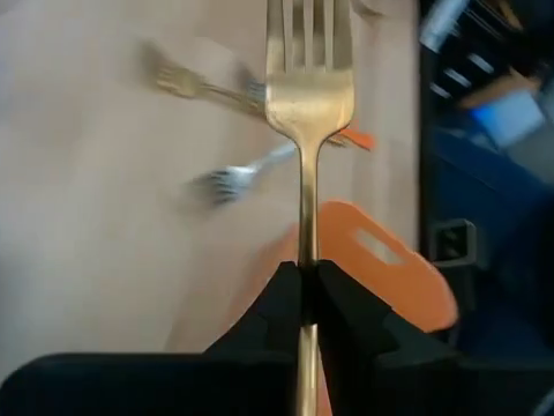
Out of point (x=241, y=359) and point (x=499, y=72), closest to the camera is point (x=241, y=359).
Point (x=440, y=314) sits 0.275 m from the camera.
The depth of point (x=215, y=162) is 0.308 m.
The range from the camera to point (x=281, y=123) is 0.104 m.
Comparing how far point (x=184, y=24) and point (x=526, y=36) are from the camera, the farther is point (x=526, y=36).
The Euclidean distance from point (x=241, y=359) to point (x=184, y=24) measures 0.358 m.
